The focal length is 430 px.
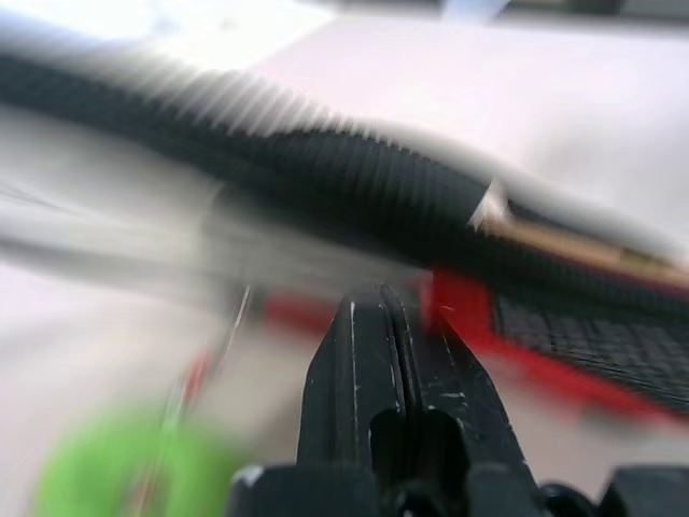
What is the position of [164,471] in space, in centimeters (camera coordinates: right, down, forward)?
(-7.1, 8.4, 16.7)

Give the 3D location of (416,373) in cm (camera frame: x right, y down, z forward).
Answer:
(1.1, 1.7, 6.5)

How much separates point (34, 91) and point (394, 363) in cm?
11.9

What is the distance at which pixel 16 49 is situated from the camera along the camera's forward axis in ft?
0.397

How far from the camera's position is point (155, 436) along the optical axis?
17.7 cm

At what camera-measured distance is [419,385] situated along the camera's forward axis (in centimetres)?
6.3

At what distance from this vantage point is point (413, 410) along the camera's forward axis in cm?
6.1

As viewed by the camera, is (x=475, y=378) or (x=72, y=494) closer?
(x=475, y=378)

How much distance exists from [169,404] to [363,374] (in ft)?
0.513

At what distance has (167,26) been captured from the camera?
2.039ft

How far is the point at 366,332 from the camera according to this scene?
70 mm

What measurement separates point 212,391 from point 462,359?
153 millimetres

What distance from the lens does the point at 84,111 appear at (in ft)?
0.375

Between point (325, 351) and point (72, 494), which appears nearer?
point (325, 351)

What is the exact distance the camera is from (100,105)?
0.375 feet

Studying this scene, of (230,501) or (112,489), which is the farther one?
(112,489)

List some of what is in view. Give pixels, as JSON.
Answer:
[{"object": "green ring tag", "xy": [108, 474]}]

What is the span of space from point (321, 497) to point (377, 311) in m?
0.033
